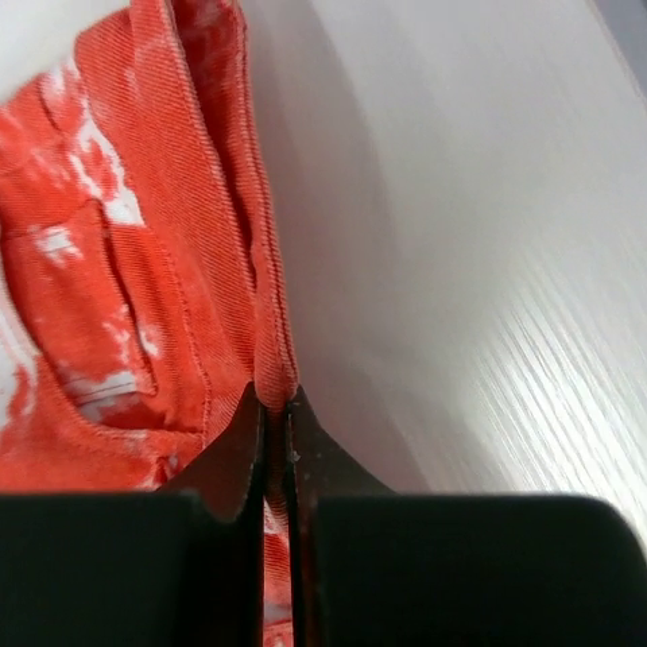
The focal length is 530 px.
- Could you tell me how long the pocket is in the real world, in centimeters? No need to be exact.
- Around 7 centimetres
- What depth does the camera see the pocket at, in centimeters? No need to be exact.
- Around 19 centimetres
